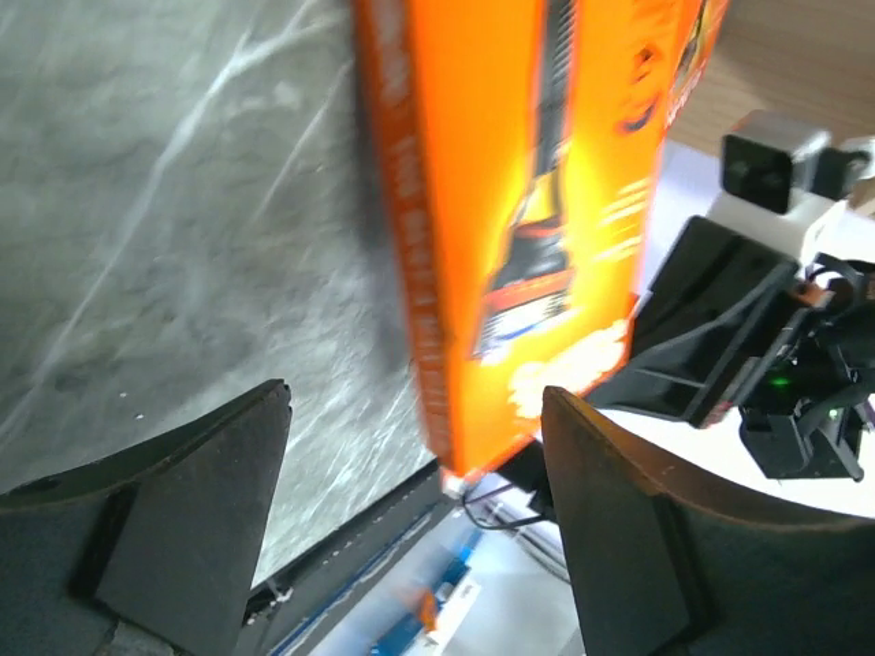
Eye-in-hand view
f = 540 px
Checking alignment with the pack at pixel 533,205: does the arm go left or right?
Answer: Right
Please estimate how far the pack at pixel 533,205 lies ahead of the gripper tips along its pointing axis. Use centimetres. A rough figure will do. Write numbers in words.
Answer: Five centimetres
